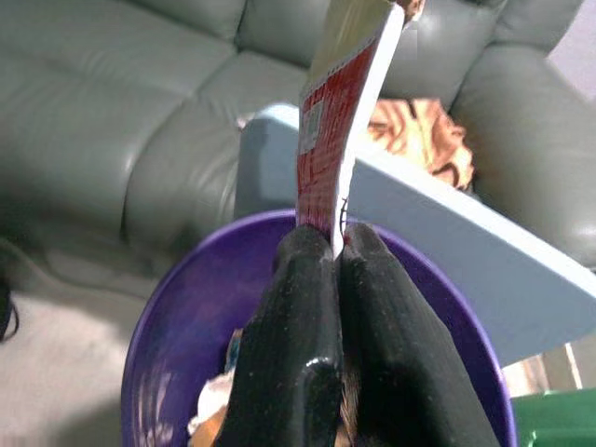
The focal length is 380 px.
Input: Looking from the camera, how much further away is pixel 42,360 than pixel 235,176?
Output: 7 in.
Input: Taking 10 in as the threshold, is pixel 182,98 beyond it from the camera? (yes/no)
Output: Yes.
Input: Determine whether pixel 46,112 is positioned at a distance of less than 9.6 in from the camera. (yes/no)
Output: No.
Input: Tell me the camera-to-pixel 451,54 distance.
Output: 33 in.
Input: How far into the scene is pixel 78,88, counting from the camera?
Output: 23 in.
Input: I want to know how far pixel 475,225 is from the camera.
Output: 12 in.
